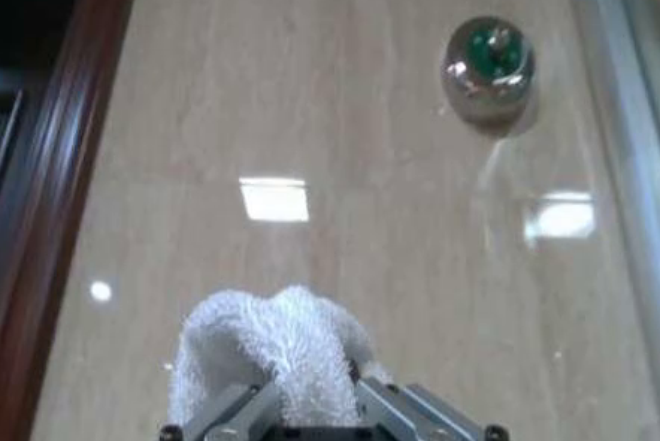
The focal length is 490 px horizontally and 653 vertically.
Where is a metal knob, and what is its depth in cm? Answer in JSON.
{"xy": [487, 63], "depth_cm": 49.1}
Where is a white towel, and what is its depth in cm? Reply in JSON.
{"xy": [294, 338], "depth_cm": 16.2}
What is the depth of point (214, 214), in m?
0.460
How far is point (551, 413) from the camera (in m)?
0.367
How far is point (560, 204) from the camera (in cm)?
43.7
